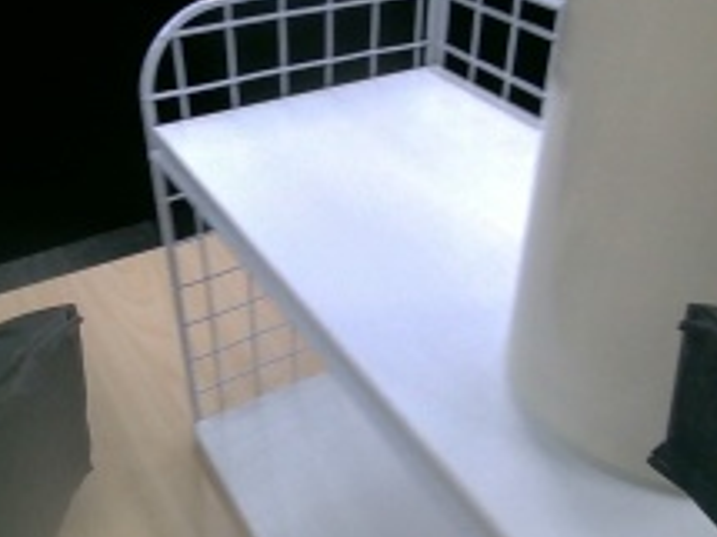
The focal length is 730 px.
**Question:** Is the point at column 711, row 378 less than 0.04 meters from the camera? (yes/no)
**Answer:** no

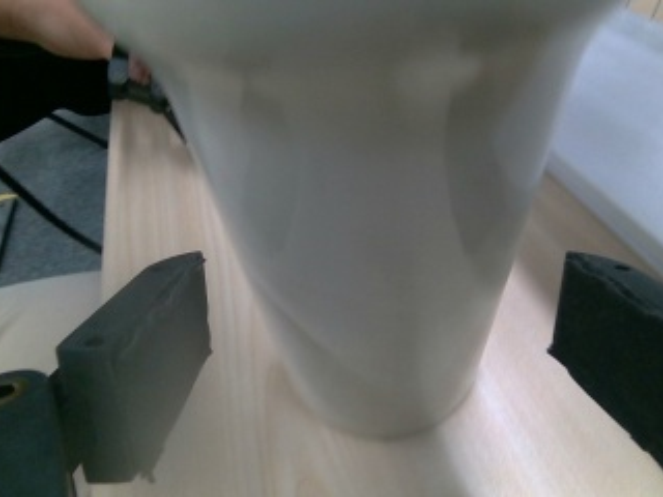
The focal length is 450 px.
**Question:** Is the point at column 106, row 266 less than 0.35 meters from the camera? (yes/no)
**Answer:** yes

